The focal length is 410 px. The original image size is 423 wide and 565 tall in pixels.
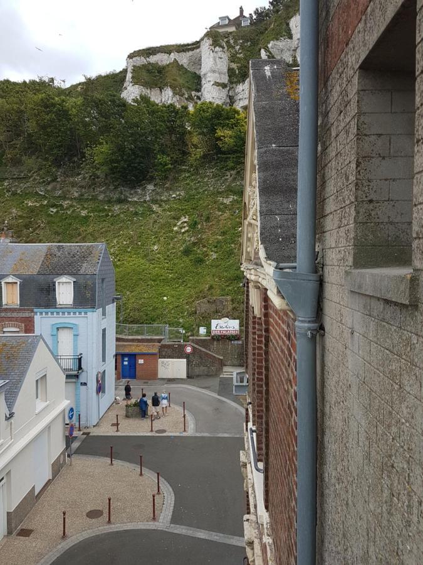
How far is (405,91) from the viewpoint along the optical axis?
6.47ft

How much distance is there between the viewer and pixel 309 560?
2627mm

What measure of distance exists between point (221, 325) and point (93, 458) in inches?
592

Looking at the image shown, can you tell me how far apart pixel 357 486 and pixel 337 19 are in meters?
2.50

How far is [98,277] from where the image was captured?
64.4 feet

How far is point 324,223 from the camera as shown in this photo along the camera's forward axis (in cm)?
257

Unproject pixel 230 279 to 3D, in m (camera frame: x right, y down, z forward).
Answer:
(1.61, -0.30, 35.12)

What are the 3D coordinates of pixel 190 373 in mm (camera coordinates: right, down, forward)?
(-1462, 6445, 28906)

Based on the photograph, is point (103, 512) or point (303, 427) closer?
point (303, 427)

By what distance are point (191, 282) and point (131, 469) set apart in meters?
21.9

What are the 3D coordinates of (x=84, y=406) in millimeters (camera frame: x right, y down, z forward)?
(-6108, 5972, 19734)

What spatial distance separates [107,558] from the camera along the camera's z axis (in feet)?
34.3

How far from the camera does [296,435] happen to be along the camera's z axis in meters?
2.99

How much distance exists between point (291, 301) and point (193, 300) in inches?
1249

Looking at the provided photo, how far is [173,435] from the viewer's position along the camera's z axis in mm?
18766

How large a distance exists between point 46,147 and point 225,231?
3056cm

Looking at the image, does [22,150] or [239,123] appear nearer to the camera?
[239,123]

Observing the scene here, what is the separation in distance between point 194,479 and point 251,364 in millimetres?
8512

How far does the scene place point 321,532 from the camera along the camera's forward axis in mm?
2627

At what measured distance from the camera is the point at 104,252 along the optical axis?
20.9m

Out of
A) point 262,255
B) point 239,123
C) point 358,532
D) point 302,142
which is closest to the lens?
point 358,532

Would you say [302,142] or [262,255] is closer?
[302,142]

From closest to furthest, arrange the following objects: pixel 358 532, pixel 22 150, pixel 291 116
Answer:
pixel 358 532 < pixel 291 116 < pixel 22 150
